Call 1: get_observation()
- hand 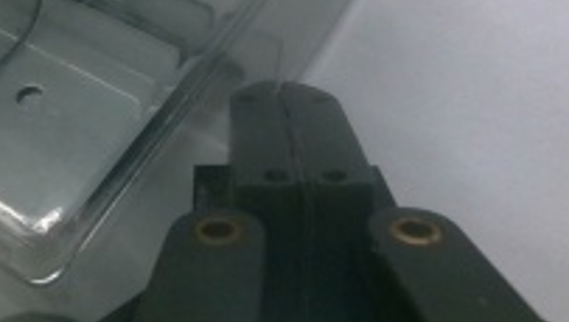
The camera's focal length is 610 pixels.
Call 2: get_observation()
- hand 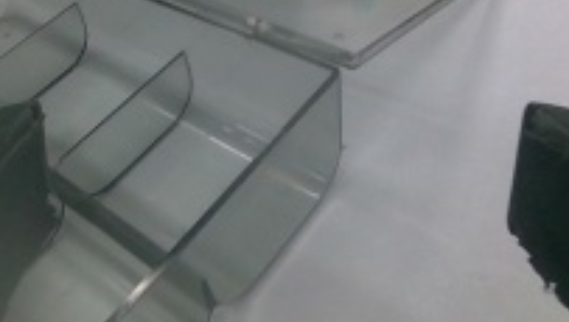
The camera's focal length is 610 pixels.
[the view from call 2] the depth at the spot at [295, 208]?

That's 171 mm.

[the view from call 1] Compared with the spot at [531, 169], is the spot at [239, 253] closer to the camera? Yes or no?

Yes

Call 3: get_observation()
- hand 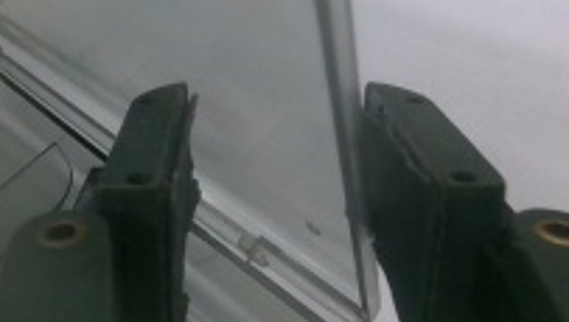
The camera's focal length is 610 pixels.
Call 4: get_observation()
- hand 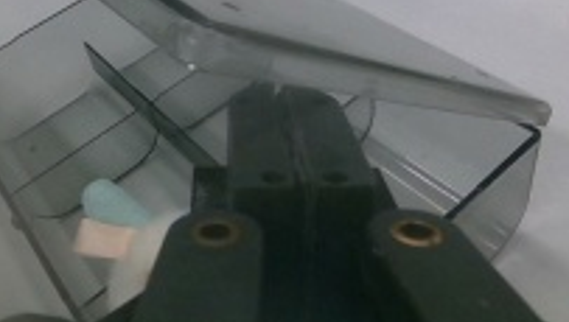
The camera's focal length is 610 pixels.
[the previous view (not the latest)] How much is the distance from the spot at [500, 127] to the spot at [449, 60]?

Around 34 mm.

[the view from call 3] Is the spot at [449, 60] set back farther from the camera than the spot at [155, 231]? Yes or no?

Yes

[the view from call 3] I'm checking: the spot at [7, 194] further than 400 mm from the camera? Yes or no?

No

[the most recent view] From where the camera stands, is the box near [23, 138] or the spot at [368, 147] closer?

The spot at [368, 147], by the look of it.

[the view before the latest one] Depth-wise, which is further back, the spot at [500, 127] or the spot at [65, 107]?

The spot at [500, 127] is the farther one.

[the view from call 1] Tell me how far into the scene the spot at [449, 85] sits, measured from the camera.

140 mm from the camera.

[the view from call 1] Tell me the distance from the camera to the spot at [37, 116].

Estimated at 118 mm.

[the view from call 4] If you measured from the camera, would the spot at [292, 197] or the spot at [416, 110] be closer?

The spot at [292, 197] is closest.

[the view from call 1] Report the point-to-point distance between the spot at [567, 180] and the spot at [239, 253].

About 89 mm apart.

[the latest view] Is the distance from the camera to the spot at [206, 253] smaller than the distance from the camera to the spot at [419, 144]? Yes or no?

Yes

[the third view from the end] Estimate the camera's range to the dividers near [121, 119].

187 mm, roughly.

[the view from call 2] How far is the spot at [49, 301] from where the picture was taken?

It's about 173 mm away.

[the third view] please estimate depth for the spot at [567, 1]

Estimated at 233 mm.

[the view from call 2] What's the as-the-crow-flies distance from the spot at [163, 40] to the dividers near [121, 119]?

Best guess: 34 mm.

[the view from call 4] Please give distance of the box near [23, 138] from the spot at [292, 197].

It's about 219 mm.

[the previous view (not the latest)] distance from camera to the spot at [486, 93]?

The spot at [486, 93] sits about 212 mm away.

